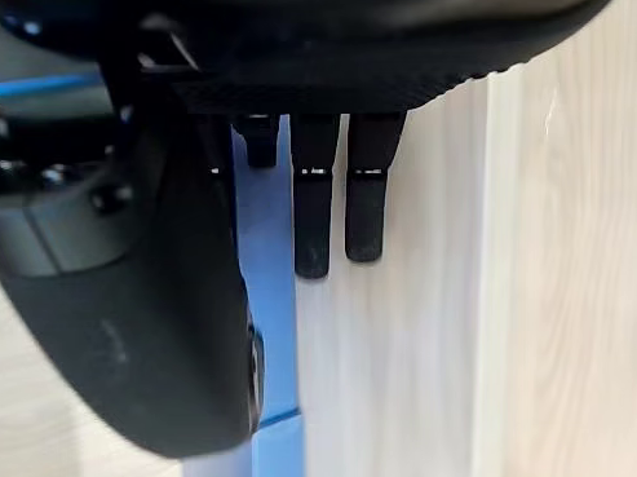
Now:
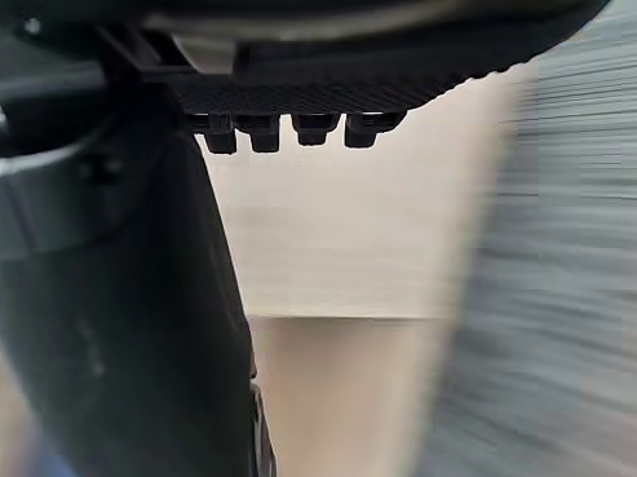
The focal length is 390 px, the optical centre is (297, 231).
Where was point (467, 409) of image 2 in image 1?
out of view
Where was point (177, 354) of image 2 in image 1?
on the gripper
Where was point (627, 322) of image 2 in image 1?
out of view
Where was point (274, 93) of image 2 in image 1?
on the gripper
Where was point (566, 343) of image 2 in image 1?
out of view
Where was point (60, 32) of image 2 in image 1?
on the gripper
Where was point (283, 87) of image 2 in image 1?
on the gripper
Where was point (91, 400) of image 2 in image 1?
on the gripper
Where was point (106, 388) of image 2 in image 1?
on the gripper
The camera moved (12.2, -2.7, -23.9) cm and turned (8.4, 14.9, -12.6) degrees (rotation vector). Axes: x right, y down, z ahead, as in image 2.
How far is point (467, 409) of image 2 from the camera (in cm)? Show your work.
Same point in image 1: out of view, so can't triangulate
Depth by eye ≈ 60.7 cm
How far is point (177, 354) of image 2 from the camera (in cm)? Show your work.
Same point in image 1: it moves with the camera, so can't triangulate
Depth by eye ≈ 6.4 cm
